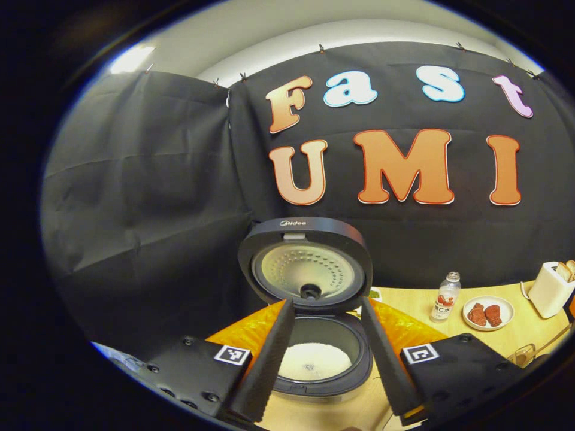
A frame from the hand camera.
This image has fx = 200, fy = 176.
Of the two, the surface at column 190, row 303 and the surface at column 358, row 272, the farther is the surface at column 190, row 303.
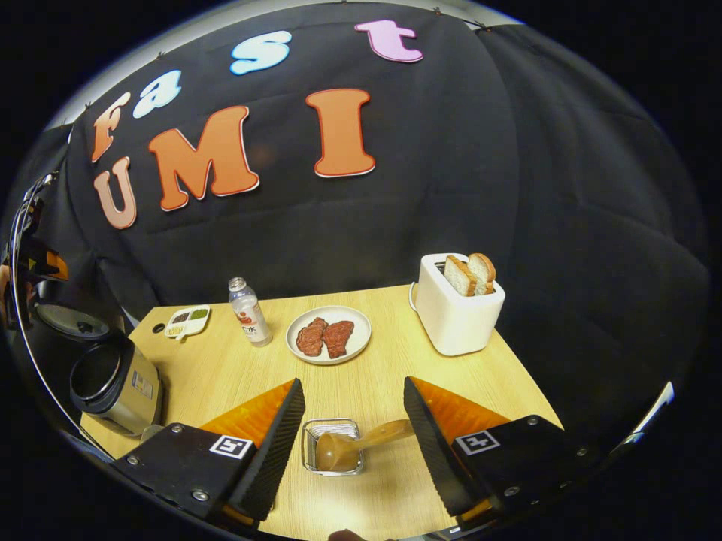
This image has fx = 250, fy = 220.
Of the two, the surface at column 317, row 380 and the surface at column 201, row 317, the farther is the surface at column 201, row 317.
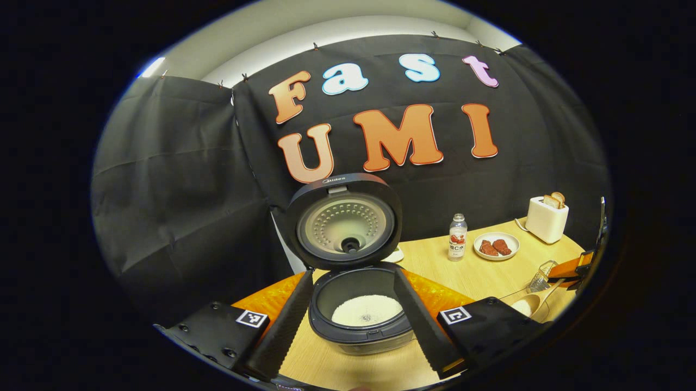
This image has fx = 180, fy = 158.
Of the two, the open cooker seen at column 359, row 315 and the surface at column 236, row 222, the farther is the surface at column 236, row 222.
